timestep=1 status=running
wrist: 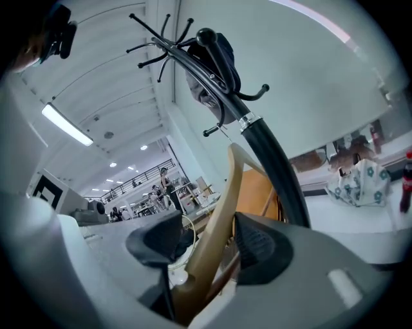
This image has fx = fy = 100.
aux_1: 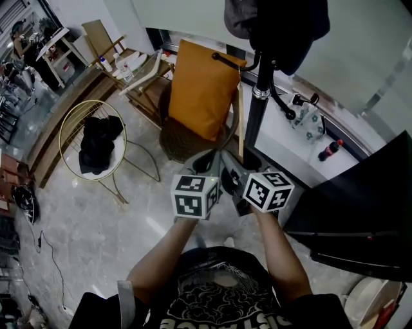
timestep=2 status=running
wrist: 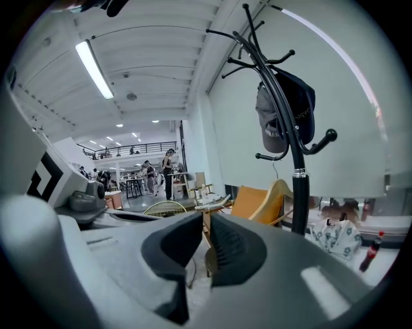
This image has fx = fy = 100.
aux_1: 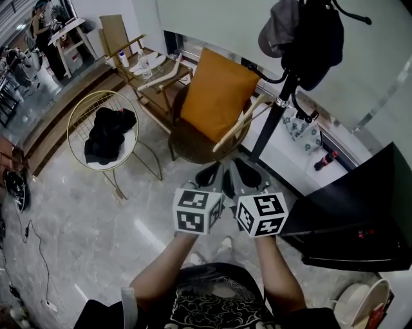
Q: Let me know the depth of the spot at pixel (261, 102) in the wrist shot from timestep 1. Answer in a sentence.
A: The spot at pixel (261, 102) in the wrist shot from timestep 1 lies at roughly 0.53 m from the camera.
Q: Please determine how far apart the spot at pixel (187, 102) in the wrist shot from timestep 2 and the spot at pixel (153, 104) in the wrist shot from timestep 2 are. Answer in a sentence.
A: The Euclidean distance from the spot at pixel (187, 102) in the wrist shot from timestep 2 to the spot at pixel (153, 104) in the wrist shot from timestep 2 measures 0.91 m.
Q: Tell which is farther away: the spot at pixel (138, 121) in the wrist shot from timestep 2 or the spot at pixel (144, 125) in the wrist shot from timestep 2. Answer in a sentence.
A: Of the spot at pixel (138, 121) in the wrist shot from timestep 2 and the spot at pixel (144, 125) in the wrist shot from timestep 2, the one farther from the camera is the spot at pixel (144, 125) in the wrist shot from timestep 2.
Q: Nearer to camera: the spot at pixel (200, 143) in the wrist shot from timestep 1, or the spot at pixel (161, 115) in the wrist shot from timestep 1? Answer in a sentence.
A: Between the spot at pixel (200, 143) in the wrist shot from timestep 1 and the spot at pixel (161, 115) in the wrist shot from timestep 1, the one closer to the camera is the spot at pixel (200, 143) in the wrist shot from timestep 1.
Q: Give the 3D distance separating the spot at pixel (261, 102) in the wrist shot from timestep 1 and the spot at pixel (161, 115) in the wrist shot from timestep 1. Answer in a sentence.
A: The distance from the spot at pixel (261, 102) in the wrist shot from timestep 1 to the spot at pixel (161, 115) in the wrist shot from timestep 1 is 2.41 m.
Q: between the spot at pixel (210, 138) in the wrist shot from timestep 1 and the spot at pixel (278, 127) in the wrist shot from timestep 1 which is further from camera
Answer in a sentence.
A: Between the spot at pixel (278, 127) in the wrist shot from timestep 1 and the spot at pixel (210, 138) in the wrist shot from timestep 1, the one that lies farther from the camera is the spot at pixel (210, 138) in the wrist shot from timestep 1.
